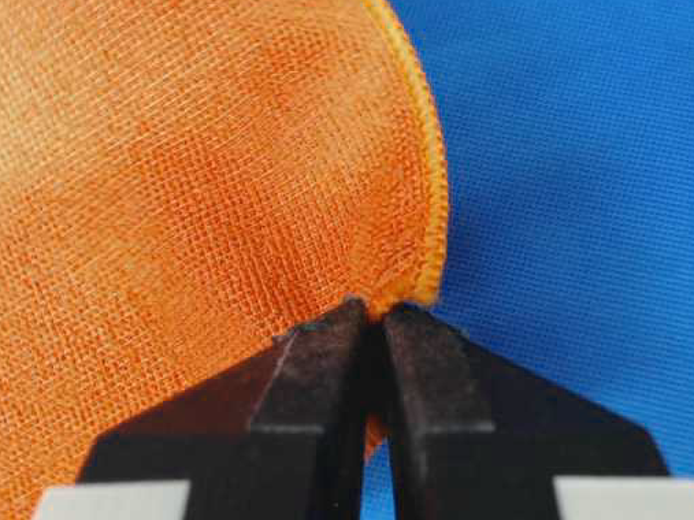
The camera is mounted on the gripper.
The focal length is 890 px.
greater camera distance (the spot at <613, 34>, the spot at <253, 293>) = The spot at <613, 34>.
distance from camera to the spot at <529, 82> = 8 in.
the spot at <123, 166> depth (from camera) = 7 in.
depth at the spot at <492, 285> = 8 in.
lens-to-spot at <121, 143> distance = 7 in.
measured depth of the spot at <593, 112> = 8 in.
